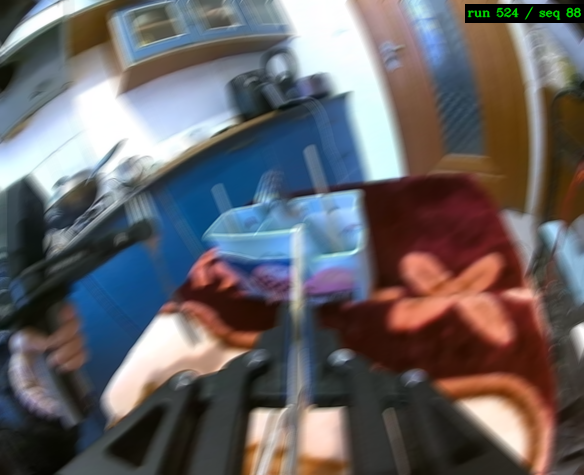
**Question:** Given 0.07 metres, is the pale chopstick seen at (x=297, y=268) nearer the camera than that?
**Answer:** No.

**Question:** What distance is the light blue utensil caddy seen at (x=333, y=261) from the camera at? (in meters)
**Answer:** ~0.234 metres.

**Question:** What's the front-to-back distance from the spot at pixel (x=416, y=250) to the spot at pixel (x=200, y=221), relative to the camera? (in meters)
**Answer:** ~0.522 metres.

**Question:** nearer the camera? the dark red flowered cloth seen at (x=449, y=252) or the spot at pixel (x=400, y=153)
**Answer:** The dark red flowered cloth seen at (x=449, y=252).

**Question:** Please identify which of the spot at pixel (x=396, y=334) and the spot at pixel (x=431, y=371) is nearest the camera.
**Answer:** The spot at pixel (x=431, y=371).

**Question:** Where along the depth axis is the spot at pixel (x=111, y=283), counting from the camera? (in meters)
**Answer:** ~0.595 metres.

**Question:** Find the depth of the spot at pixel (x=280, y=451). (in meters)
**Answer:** ~0.143 metres.

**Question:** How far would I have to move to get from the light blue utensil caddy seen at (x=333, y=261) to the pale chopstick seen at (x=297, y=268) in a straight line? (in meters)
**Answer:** ~0.098 metres.

